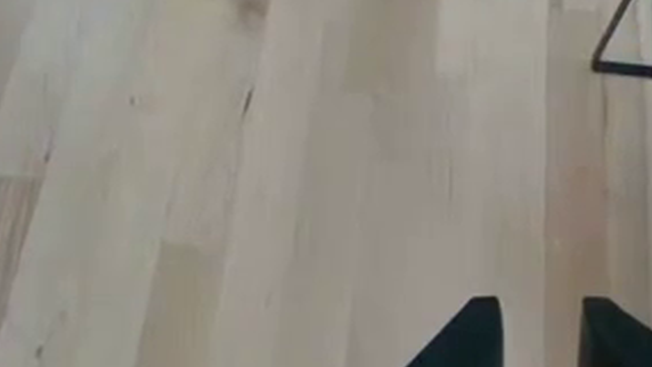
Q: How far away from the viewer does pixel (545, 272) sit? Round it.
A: The depth is 53 cm.
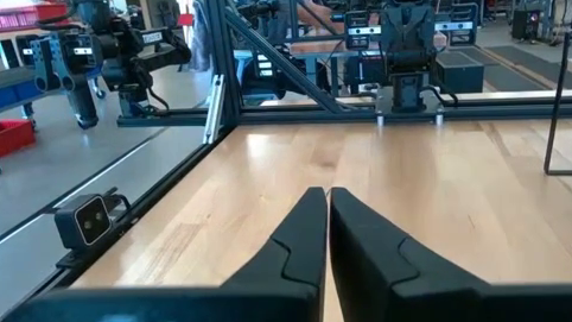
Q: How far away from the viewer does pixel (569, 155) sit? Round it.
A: The depth is 53 cm.
